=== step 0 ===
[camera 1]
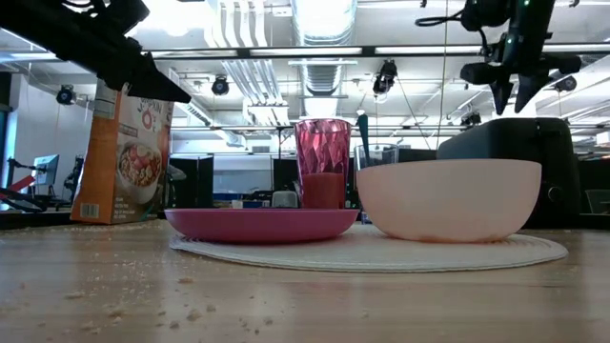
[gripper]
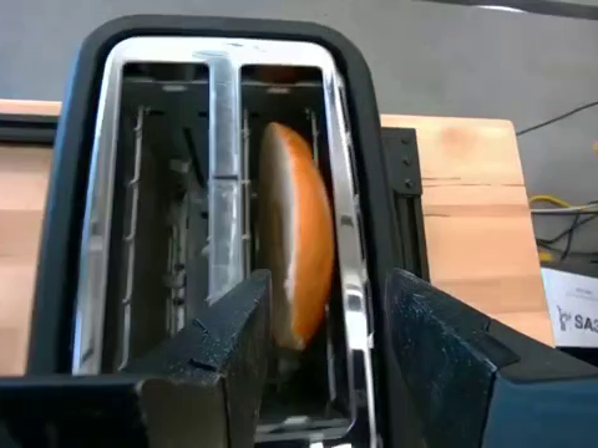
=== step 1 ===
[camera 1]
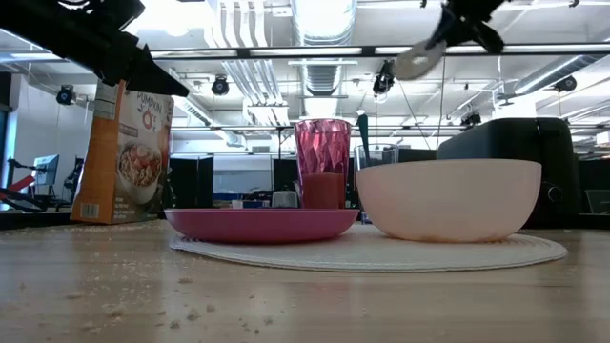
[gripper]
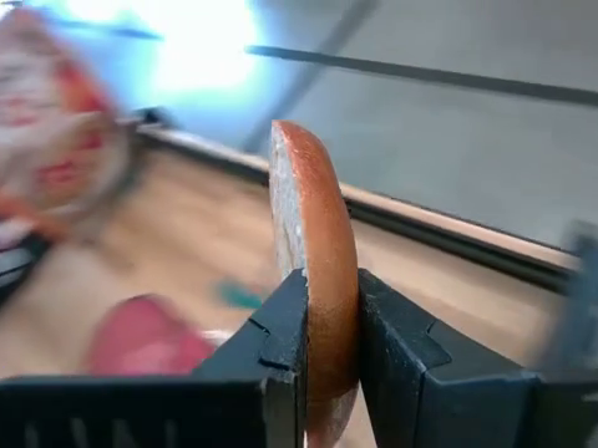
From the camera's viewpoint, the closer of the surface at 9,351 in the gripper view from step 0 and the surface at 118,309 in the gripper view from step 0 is the surface at 118,309 in the gripper view from step 0.
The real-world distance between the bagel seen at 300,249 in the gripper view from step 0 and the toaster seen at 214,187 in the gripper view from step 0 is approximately 4.6 cm.
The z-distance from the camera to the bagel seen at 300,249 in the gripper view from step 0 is 15.8 cm.
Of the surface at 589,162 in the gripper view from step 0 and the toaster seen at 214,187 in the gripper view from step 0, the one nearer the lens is the toaster seen at 214,187 in the gripper view from step 0.
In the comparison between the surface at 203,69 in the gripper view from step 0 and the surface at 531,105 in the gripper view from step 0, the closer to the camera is the surface at 203,69 in the gripper view from step 0.
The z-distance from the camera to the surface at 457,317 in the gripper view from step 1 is 41.7 cm.
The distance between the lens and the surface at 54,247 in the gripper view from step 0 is 15.0 cm.
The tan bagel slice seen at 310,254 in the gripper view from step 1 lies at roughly 9.2 cm from the camera.
